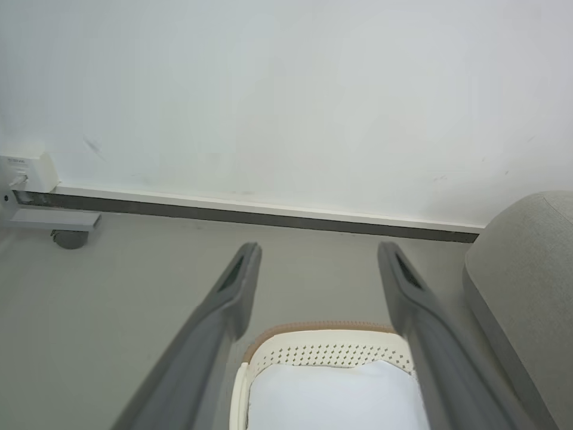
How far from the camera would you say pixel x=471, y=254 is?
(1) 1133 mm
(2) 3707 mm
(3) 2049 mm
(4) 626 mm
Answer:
4
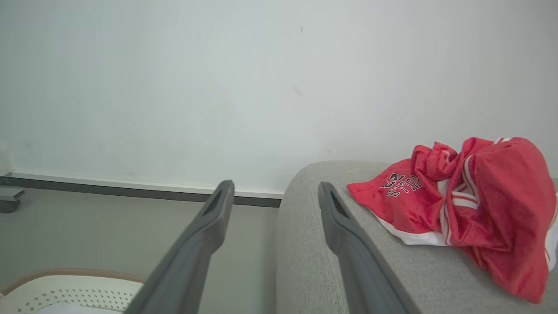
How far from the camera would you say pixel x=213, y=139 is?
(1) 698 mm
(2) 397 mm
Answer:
1
